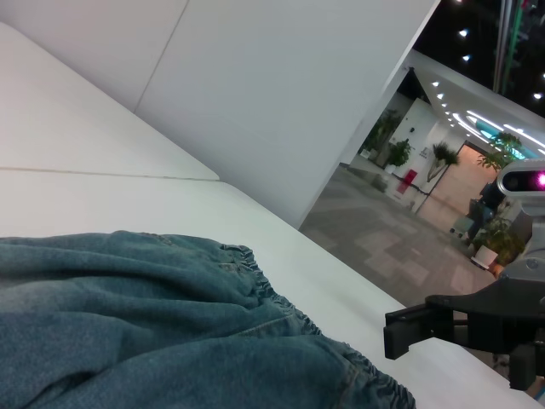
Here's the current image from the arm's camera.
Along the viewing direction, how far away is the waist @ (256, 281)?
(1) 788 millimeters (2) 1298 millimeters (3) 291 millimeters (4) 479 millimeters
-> 4
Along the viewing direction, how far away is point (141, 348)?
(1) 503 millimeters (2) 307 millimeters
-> 2
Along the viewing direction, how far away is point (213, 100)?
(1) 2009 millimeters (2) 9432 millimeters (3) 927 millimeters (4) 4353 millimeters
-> 3
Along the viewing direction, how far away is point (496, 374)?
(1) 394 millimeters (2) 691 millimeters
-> 2
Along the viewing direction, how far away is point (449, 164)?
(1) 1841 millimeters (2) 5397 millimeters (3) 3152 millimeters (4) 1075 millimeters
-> 2
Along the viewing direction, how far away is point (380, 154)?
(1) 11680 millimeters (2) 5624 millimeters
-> 2
